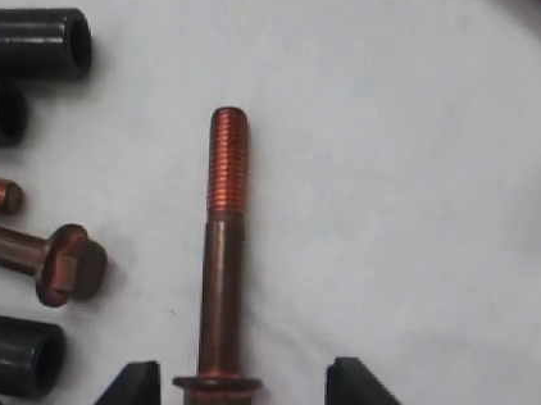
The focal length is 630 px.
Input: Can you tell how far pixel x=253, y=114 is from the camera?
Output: 6.2 inches
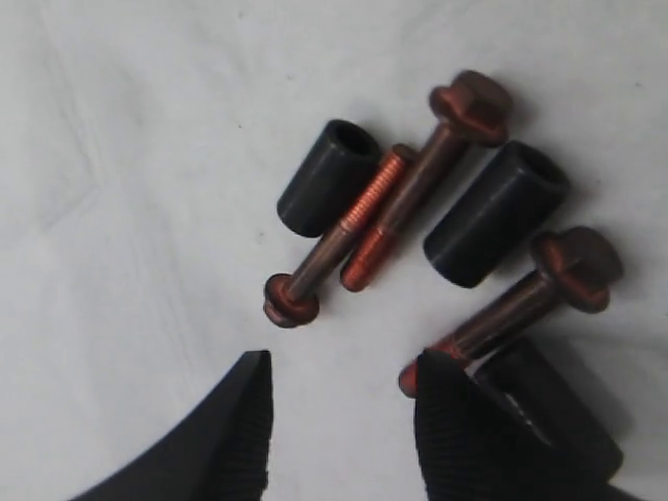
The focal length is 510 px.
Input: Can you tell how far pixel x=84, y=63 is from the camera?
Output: 8.6 inches
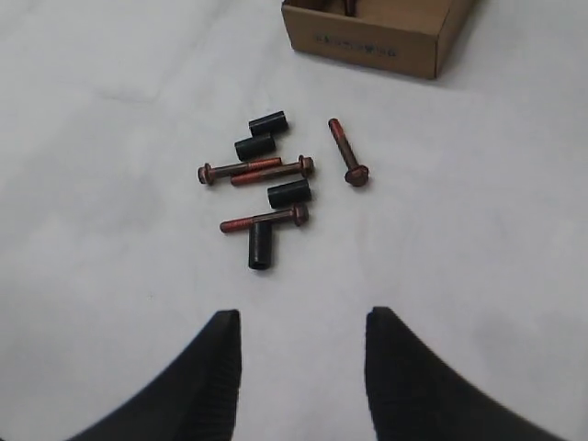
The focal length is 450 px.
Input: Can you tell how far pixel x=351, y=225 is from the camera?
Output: 13.8 inches
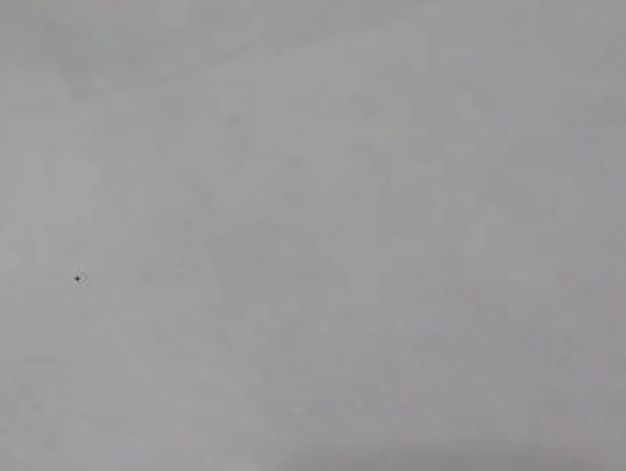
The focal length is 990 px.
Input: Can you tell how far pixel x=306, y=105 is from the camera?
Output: 12.3 inches
